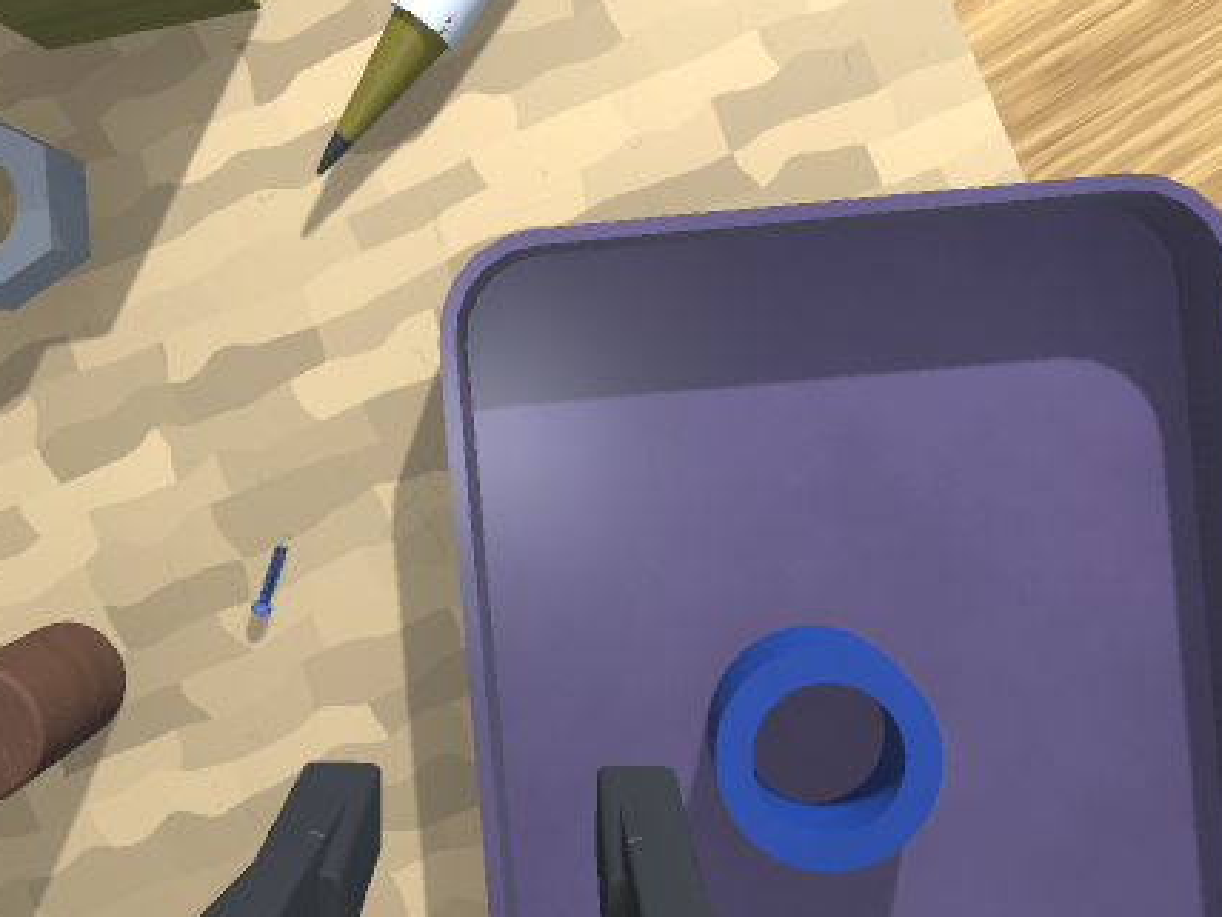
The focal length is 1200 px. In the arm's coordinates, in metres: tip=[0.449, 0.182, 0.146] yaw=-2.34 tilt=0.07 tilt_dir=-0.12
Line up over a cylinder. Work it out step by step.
Cylinder: at (15, 712)
Spot straight below the gripper: (546, 585)
Error right in the image ≈ -0.103 m
Error up in the image ≈ -0.020 m
Image right, in the arm's axes = (cos(yaw), sin(yaw)) = (cos(-2.34), sin(-2.34)) = (-0.696, -0.718)
Image up, in the arm's axes = (-sin(yaw), cos(yaw)) = (0.718, -0.696)
Move = error right × image right + error up × image up = -0.103 × (-0.696, -0.718) + (-0.020) × (0.718, -0.696) = (0.057, 0.088) m
Target = tip + move = (0.449, 0.182) + (0.057, 0.088) = (0.506, 0.270) m
Length of the move = √(0.057² + 0.088²) = 0.105 m
Lined up before the move (within 0.02 m)? 0.105 ≥ 0.02, so no
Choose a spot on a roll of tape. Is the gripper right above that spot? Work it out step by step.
Roll of tape: at (855, 812)
Spot straight below the gripper: (546, 585)
Error right in the image ≈ 0.068 m
Error up in the image ≈ -0.046 m
Image right, in the arm's axes = (cos(yaw), sin(yaw)) = (cos(-2.34), sin(-2.34)) = (-0.696, -0.718)
Image up, in the arm's axes = (-sin(yaw), cos(yaw)) = (0.718, -0.696)
Move = error right × image right + error up × image up = 0.068 × (-0.696, -0.718) + (-0.046) × (0.718, -0.696) = (-0.080, -0.017) m
Target = tip + move = (0.449, 0.182) + (-0.080, -0.017) = (0.369, 0.165) m
Length of the move = √((-0.080)² + (-0.017)²) = 0.082 m
Lined up (within 0.02 m)? 0.082 ≥ 0.02, so no
